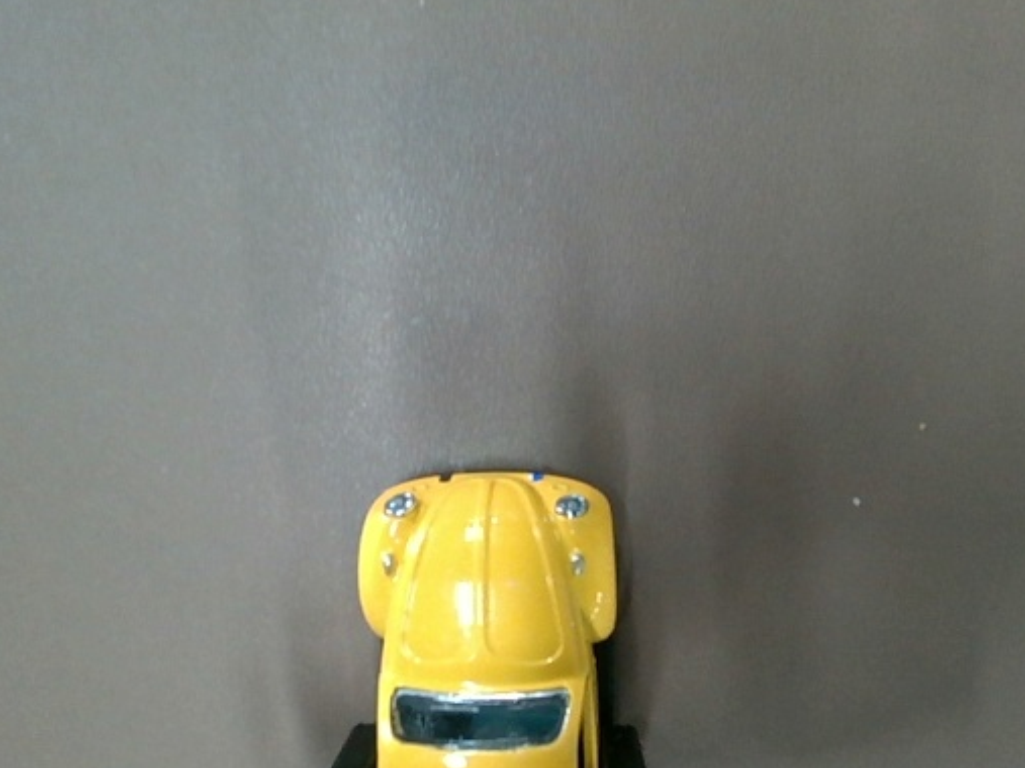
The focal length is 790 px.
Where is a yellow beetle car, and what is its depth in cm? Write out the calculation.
Location: (488, 568)
Edge pixels: (377, 710), (595, 710)
Size in pixels = 595 - 377 = 218 px
Real size ≈ 3.7 cm
Distance = focal length · real size / size in pixels = 790 · 3.7 / 218 = 13.4 cm
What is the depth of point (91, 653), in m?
0.17
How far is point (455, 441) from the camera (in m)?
0.16
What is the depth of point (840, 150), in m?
0.14
